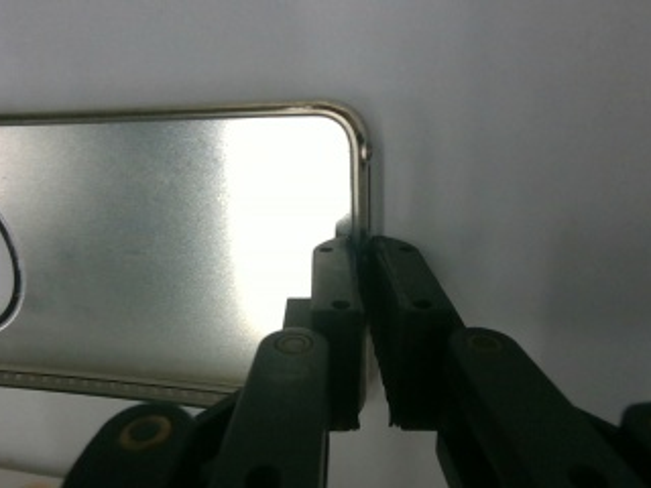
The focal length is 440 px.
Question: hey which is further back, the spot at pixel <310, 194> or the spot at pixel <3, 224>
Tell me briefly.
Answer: The spot at pixel <3, 224> is the farther one.

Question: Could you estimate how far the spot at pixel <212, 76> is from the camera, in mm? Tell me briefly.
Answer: Close to 101 mm.

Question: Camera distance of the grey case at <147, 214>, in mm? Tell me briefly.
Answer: It's 117 mm away.

